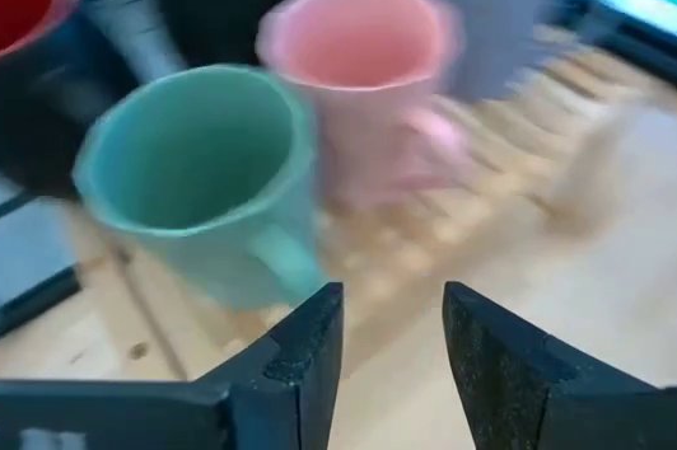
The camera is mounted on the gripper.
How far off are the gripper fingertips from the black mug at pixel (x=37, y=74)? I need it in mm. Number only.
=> 187
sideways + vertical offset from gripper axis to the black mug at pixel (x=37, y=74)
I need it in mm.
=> 150 left, 57 up
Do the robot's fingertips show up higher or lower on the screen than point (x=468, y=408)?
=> higher
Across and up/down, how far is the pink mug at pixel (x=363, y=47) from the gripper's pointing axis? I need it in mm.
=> 6 left, 69 up
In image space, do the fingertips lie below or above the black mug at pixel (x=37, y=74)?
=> below
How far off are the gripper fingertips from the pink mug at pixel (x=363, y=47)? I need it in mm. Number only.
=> 141
